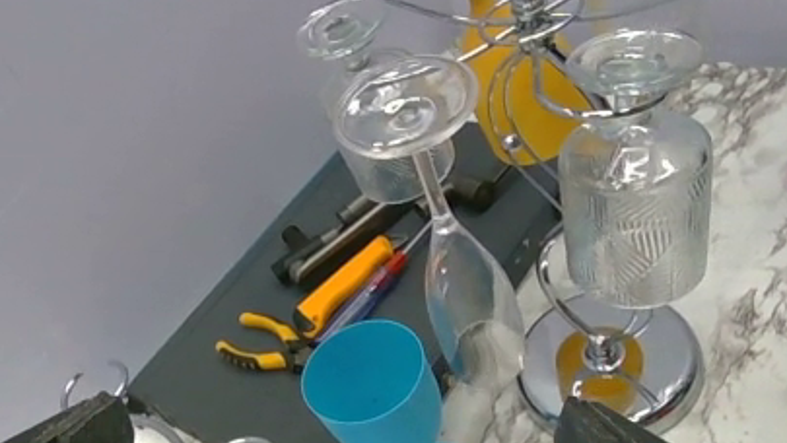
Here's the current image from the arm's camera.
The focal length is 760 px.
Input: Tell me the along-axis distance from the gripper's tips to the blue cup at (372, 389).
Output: It's 0.233 m.
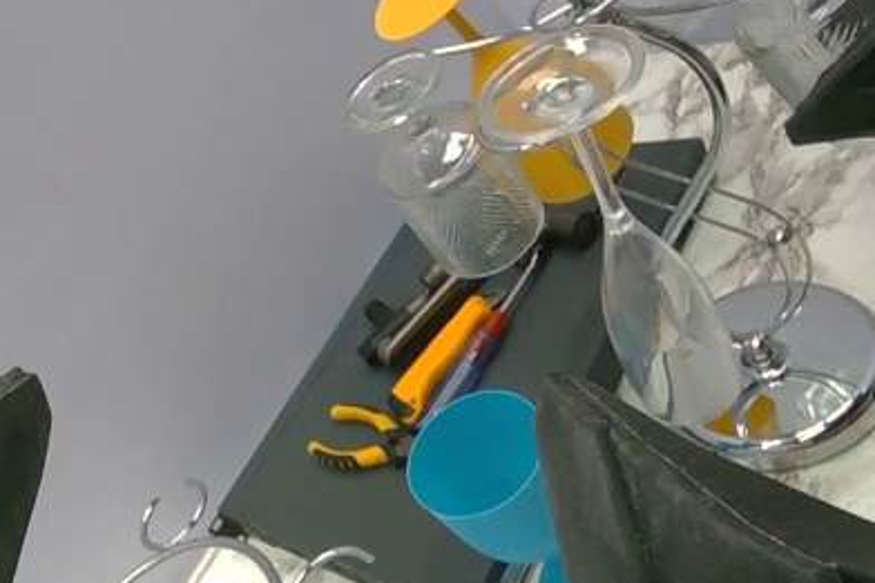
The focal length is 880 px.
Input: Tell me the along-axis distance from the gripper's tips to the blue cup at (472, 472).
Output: It's 0.173 m.
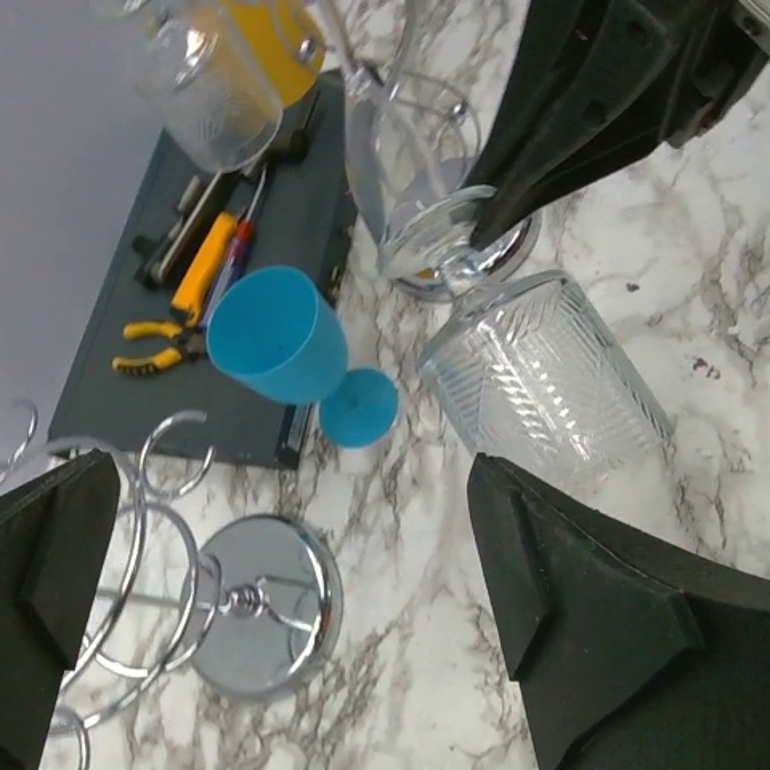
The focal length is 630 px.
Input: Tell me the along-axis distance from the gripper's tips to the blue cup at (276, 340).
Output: It's 0.254 m.
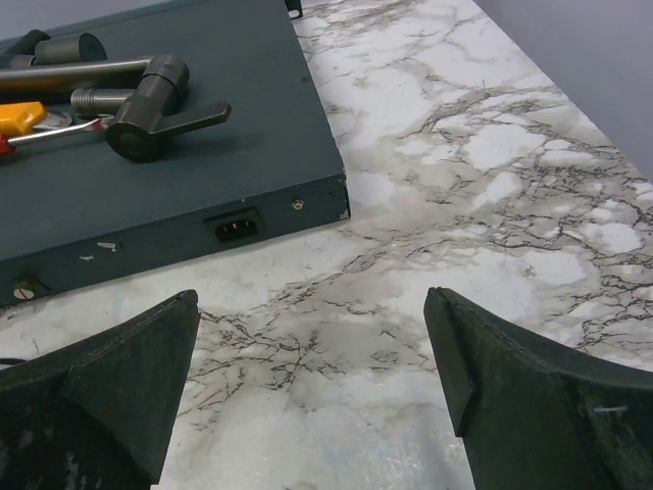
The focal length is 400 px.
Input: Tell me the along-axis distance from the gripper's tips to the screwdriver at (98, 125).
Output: It's 0.149 m.
